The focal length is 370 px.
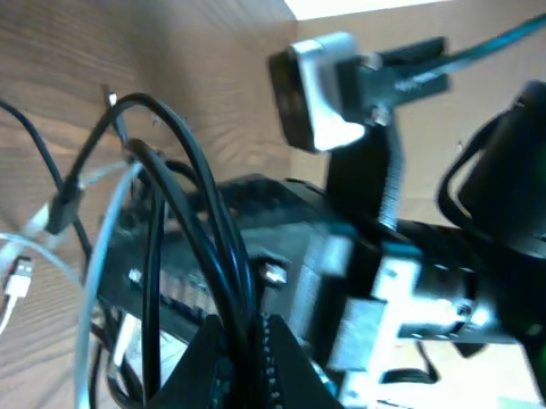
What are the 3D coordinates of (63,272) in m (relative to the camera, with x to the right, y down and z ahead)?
(-0.180, 0.058, 0.303)

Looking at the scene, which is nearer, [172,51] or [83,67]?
[83,67]

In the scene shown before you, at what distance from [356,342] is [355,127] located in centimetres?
7.5

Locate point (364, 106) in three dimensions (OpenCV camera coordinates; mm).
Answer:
(32, -35, 135)

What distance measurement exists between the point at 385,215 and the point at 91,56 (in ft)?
0.967

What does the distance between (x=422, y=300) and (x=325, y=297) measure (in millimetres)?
52

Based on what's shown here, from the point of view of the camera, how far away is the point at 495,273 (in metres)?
0.167

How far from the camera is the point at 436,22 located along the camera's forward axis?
2.643 ft

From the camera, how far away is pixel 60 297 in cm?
30.2

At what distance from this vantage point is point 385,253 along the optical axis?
4.63 inches

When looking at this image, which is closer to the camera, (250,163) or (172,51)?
(172,51)

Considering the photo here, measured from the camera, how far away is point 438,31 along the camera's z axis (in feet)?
2.642

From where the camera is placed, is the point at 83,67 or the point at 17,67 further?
the point at 83,67

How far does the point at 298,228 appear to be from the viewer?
117mm

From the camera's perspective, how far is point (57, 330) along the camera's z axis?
30.1 cm

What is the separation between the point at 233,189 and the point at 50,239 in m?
0.214

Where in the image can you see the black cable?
(216, 217)

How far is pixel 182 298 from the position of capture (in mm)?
122
